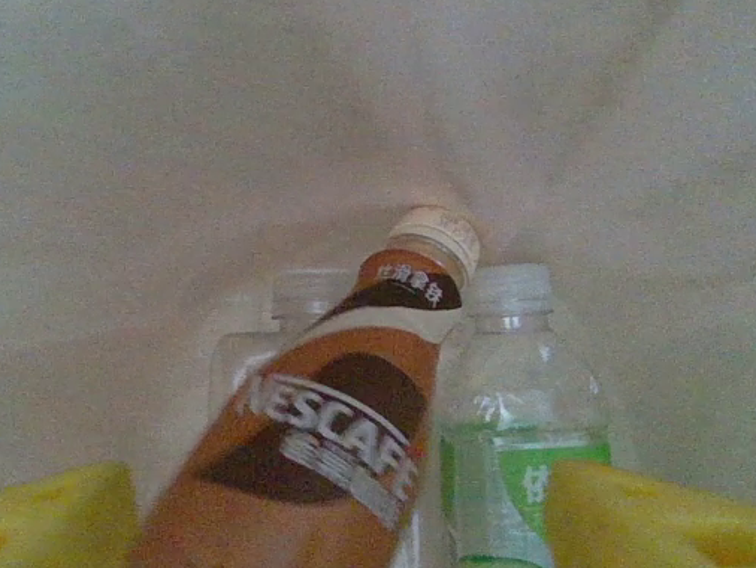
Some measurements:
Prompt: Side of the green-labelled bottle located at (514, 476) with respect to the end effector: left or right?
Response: Right

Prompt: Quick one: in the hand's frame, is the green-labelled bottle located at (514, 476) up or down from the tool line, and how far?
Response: 8.1 cm down

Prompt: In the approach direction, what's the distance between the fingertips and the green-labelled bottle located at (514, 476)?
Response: Roughly 8.3 cm

